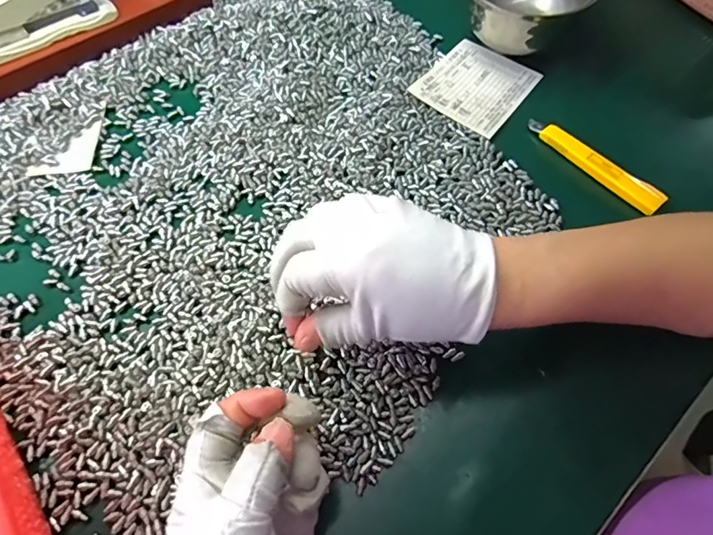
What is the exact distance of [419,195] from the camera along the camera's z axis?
14.74 inches

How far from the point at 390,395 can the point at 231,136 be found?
0.848ft

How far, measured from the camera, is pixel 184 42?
45.7 cm

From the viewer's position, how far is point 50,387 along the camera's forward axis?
303 millimetres

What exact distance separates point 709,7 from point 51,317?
665mm

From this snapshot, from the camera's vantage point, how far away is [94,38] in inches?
18.11

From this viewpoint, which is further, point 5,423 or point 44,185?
point 44,185

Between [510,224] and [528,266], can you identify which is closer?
[528,266]

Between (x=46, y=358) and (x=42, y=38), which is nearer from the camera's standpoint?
(x=46, y=358)

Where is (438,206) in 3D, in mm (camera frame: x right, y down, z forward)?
(67, -49, 367)

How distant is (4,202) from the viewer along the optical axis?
1.257 ft

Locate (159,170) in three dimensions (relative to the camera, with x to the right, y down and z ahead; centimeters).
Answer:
(-16.3, -8.1, 39.3)

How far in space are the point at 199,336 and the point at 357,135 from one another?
0.21 metres

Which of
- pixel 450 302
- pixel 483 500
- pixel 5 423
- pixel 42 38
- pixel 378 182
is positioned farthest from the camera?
pixel 42 38

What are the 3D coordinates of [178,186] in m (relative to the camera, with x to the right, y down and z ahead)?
(-0.146, -0.067, 0.387)

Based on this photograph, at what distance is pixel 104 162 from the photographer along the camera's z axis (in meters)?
0.40

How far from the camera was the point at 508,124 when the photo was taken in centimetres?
41.2

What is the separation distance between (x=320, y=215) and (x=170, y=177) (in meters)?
0.20

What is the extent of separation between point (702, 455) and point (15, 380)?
61.9 cm

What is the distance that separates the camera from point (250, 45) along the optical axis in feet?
1.50

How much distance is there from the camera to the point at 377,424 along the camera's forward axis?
286mm

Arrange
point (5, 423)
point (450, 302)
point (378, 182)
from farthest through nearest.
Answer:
point (378, 182) > point (5, 423) > point (450, 302)

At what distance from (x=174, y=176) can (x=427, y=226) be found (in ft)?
0.81
